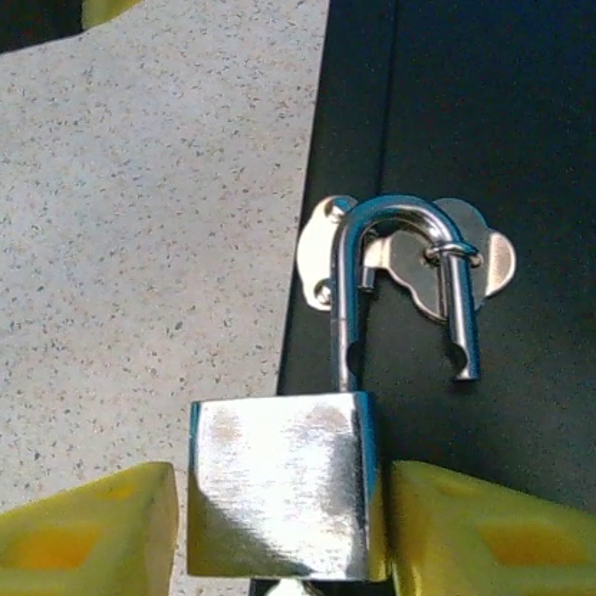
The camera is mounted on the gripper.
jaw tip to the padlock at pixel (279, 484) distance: 0.3 inches
